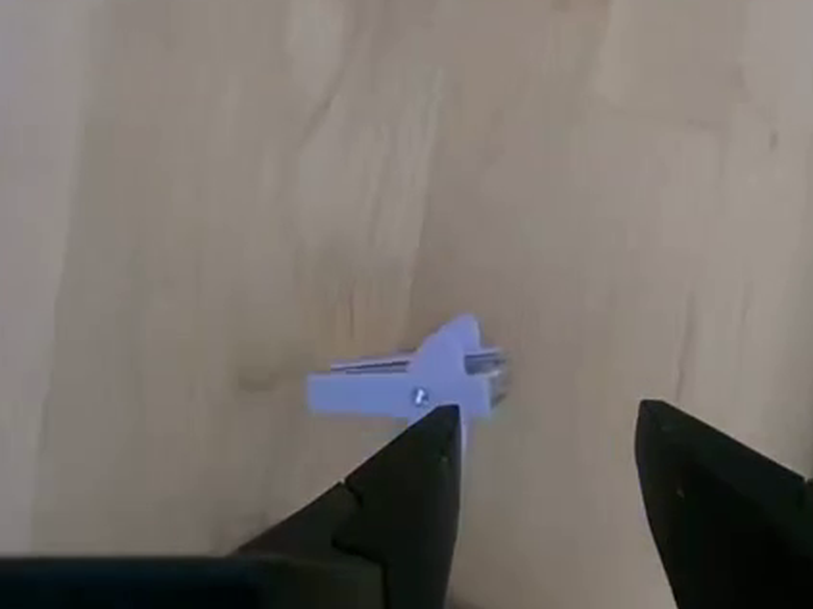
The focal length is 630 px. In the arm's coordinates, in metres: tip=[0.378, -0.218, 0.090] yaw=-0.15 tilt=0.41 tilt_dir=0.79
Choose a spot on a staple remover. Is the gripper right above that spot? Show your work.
Staple remover: pixel (414, 381)
Where the gripper would land: (486, 392)
Gap right in the picture ≈ -0.016 m
Gap up in the picture ≈ 0.002 m
Picture right, in the arm's axes = (cos(yaw), sin(yaw)) = (cos(-0.15), sin(-0.15)) = (0.989, -0.149)
Picture up, in the arm's axes = (-sin(yaw), cos(yaw)) = (0.149, 0.989)
Move = gap right * picture right + gap up * picture up = -0.016 * (0.989, -0.149) + 0.002 * (0.149, 0.989) = (-0.016, 0.004) m
New position = tip + move = (0.378, -0.218) + (-0.016, 0.004) = (0.362, -0.214) m
Length of the move = sqrt((-0.016)^2 + 0.004^2) = 0.016 m
Lined up (within 0.02 m)? 0.016 < 0.02, so yes
